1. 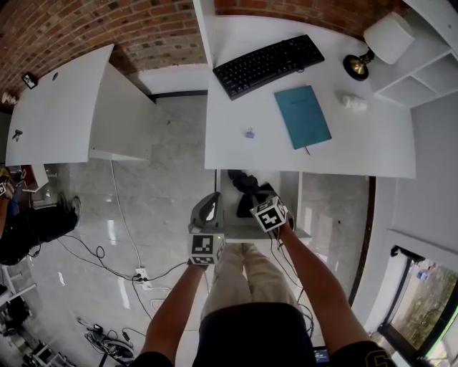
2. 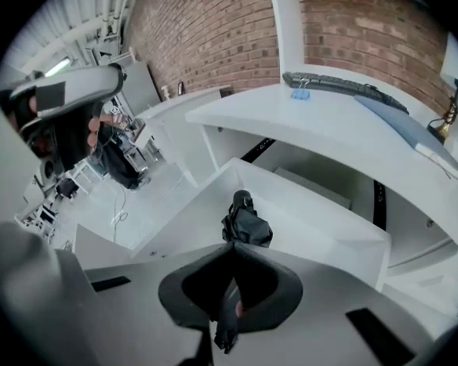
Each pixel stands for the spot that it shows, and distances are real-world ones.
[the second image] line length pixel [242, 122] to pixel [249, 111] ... 0.9 inches.
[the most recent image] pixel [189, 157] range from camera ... 32.5 inches.
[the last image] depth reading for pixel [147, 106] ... 60.0 inches.
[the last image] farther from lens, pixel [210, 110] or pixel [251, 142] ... Pixel [251, 142].
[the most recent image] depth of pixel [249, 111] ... 5.0 inches.
